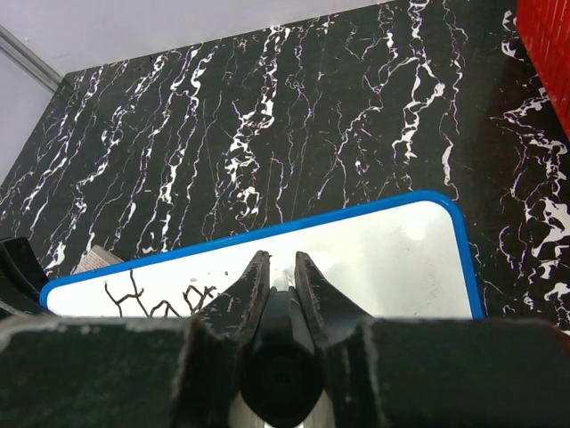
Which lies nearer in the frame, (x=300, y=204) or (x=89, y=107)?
(x=300, y=204)

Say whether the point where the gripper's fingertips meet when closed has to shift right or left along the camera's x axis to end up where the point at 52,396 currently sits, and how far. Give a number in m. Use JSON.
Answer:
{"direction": "left", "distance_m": 0.019}

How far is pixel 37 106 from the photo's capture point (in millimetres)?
728

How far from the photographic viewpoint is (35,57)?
0.720 m

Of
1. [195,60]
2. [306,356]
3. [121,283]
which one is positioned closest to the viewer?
[306,356]

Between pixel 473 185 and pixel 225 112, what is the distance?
0.348m

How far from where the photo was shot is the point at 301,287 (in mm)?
108

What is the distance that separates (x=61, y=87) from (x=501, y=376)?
35.97 inches

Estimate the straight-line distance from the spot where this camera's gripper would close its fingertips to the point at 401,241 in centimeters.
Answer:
8.3

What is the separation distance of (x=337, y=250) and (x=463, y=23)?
0.401 m

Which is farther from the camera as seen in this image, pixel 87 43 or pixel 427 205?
pixel 87 43

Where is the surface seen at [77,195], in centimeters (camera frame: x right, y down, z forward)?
(-33.6, -3.5, 55.0)

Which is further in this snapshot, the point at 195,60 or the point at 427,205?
the point at 195,60

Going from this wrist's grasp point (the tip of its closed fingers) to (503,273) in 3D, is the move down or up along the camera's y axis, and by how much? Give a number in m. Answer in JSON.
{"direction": "down", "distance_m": 0.028}

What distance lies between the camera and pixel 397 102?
41.7 cm

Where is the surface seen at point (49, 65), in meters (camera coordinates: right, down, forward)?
(-0.516, -0.329, 0.745)

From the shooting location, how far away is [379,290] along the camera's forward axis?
8.16 inches

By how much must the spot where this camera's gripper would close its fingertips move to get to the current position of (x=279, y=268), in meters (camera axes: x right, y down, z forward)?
(-0.004, 0.012, 0.068)

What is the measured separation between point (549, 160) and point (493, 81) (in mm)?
116

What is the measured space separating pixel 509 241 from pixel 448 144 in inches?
4.75

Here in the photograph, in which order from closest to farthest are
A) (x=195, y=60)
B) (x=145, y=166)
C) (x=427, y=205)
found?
(x=427, y=205) < (x=145, y=166) < (x=195, y=60)

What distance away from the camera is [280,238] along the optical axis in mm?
211

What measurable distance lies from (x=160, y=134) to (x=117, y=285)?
36.0cm

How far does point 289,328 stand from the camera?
0.244 ft

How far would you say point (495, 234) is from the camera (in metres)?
0.314

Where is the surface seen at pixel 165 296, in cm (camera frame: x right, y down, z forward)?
(-8.5, 5.4, 23.9)

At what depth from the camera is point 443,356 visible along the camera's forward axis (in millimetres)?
33
